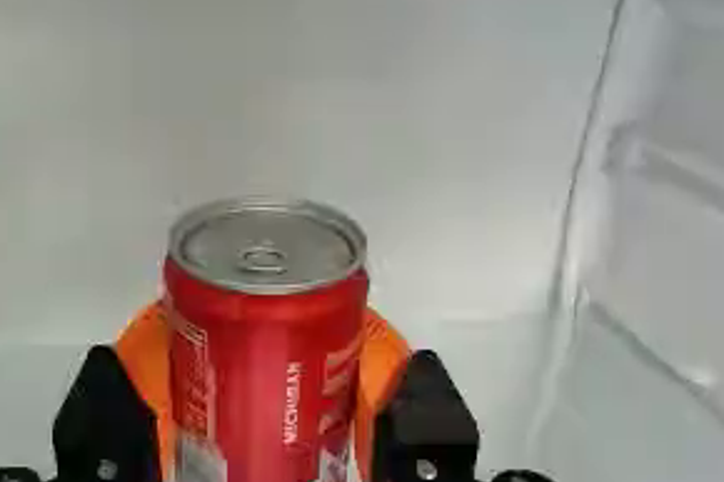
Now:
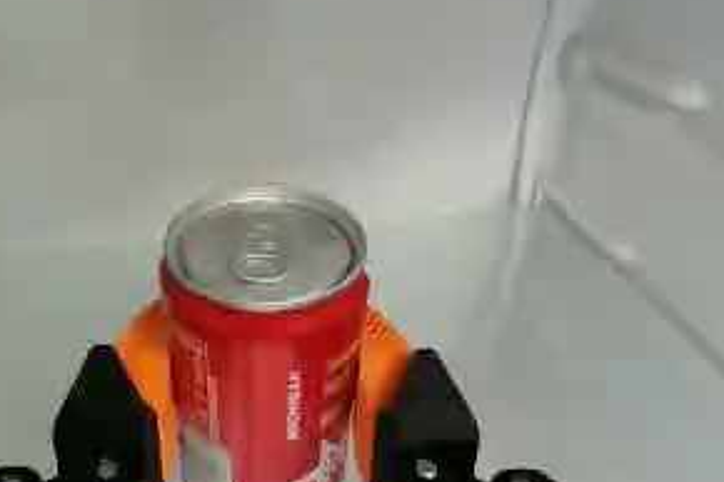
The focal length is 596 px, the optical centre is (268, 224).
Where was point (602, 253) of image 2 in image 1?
[666, 368]
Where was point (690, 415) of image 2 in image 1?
out of view
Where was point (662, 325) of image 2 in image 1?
out of view
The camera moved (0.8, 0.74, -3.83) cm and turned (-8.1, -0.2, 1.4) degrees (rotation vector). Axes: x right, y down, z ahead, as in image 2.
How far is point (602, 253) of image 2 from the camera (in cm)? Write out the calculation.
In image 1: (666, 368)
Lens distortion: small
Corrected for the turn = (666, 368) rotated by (8.1, 0.2, -1.4) degrees = (662, 272)
Shift in x = 662 - 602 = 60 px
Pixels from centre = 662 - 268 = 394 px
Depth = (focal length × move right - pixels from centre × move ahead) / shift = (596 × 0.8 - 394 × (-3.83)) / 60 = (476.8 - (-1509.02)) / 60 = 1985.82 / 60 = 33.1 cm
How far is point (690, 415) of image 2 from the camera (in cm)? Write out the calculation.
In image 1: out of view, so can't triangulate
Depth ≈ 26.6 cm
